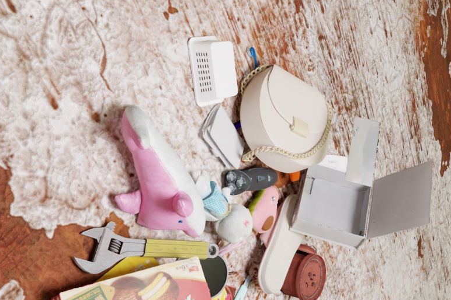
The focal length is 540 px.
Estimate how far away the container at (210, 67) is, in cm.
102.0
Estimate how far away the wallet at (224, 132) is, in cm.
107.2
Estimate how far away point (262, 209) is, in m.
1.146
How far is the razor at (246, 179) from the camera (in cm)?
112.1
